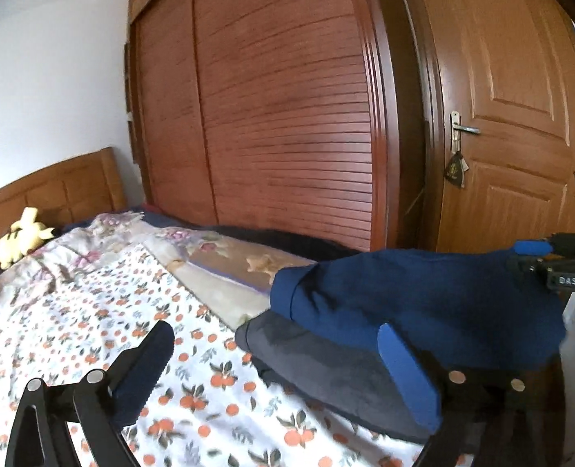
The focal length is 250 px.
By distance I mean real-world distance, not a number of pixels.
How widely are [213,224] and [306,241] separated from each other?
50.4 cm

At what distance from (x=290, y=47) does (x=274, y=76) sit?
0.340ft

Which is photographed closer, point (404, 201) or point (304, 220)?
point (404, 201)

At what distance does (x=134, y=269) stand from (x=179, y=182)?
0.577m

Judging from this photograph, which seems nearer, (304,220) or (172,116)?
(304,220)

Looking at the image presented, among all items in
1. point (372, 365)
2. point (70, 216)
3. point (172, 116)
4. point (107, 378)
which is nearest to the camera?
point (107, 378)

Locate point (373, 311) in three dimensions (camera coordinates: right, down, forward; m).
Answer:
(0.094, 0.083, 0.250)

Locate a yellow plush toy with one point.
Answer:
(24,239)

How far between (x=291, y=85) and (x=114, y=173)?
1554mm

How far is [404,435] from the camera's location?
0.563 ft

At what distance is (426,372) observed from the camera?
68 mm

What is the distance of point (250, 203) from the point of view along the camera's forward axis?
87.2cm

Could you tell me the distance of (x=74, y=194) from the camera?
1244mm

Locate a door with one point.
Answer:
(515,100)

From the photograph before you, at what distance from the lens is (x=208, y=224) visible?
3.549ft

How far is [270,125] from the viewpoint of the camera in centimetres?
70.5

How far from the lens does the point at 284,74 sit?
2.005 ft

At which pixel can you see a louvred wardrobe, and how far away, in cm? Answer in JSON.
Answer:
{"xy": [277, 121], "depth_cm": 68.4}

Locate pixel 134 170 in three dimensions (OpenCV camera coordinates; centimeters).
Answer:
(-120.8, -52.9, 169.5)

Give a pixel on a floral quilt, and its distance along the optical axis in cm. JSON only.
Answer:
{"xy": [216, 260], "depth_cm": 66.1}

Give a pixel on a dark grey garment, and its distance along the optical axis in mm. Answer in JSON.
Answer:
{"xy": [318, 370], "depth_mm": 244}

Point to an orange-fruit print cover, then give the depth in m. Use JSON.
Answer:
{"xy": [216, 426], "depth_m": 0.271}

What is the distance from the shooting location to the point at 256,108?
0.713m
